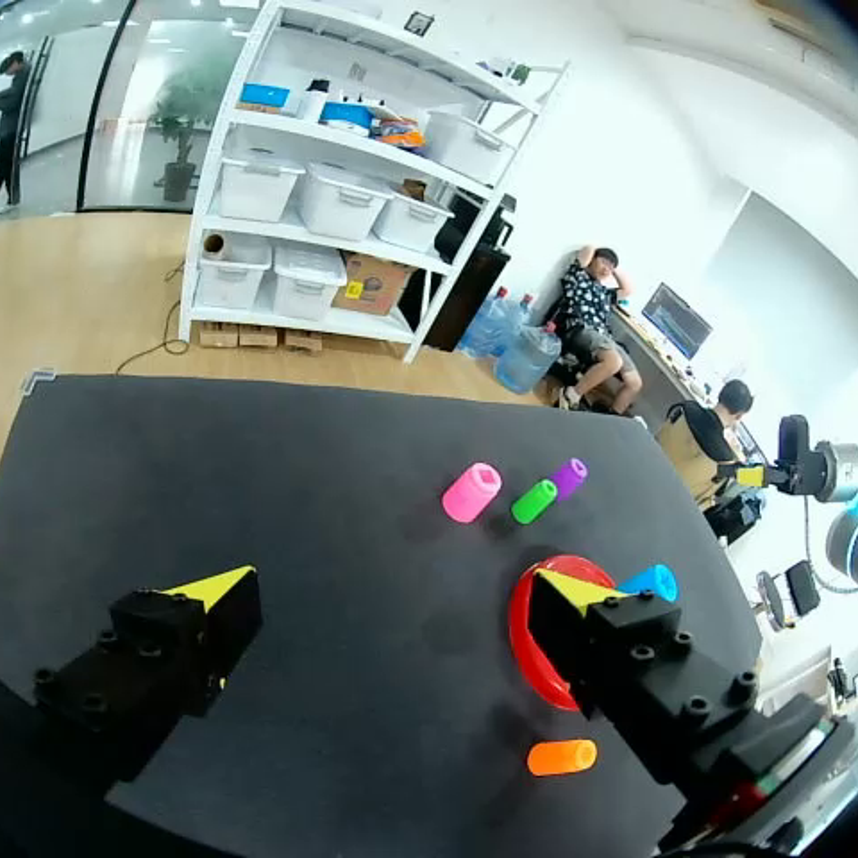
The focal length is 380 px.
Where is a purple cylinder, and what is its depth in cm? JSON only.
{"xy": [567, 478], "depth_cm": 43.7}
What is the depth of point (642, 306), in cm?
233.5
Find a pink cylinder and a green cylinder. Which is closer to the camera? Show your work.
Pink cylinder: pixel (469, 496), depth: about 35.2 cm
Green cylinder: pixel (528, 508), depth: about 39.6 cm
Depths: 35.2 < 39.6
Closer: pink cylinder
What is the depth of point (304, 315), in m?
1.511
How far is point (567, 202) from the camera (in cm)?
178.7
